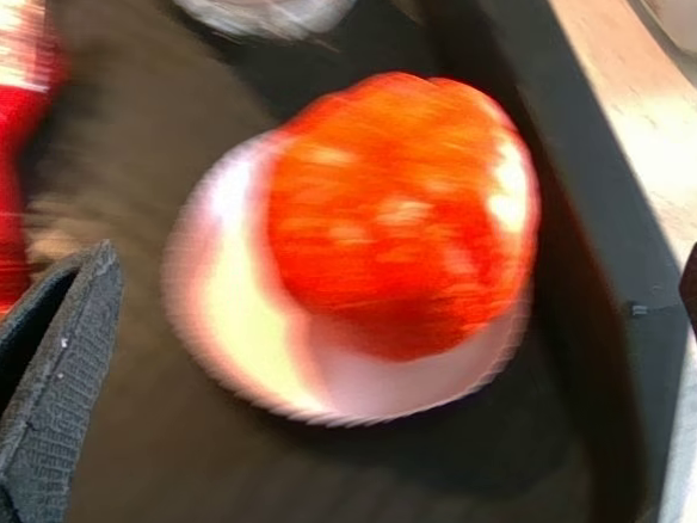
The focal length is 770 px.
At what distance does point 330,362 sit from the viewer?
217 millimetres

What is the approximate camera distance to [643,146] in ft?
0.93

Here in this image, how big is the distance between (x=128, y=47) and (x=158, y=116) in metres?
0.03

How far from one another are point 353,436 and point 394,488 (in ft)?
0.06

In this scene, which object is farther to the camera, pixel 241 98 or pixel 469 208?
pixel 241 98

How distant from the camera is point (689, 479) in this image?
8.74 inches

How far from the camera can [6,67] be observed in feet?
0.79

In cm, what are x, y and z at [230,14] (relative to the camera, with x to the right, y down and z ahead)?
(-4.2, -8.8, 27.9)

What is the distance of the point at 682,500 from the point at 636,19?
19.2cm

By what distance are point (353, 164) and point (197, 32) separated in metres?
0.13

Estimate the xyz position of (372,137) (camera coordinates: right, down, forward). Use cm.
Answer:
(0.6, -3.0, 19.1)

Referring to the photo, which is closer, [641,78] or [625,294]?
[625,294]

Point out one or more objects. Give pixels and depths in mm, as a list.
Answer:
- small white dish [256, 334]: 220 mm
- black tray [578, 216]: 228 mm

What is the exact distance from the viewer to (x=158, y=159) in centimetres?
26.0

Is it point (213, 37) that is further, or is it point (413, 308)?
point (213, 37)

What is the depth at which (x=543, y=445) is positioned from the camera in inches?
8.90

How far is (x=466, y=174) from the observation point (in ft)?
0.61

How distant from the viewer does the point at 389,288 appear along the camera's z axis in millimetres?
184
